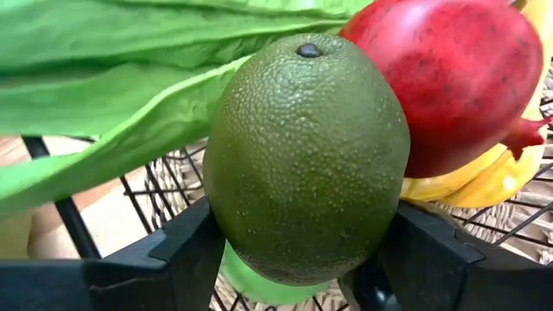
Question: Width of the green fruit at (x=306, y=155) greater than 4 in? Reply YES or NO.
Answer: NO.

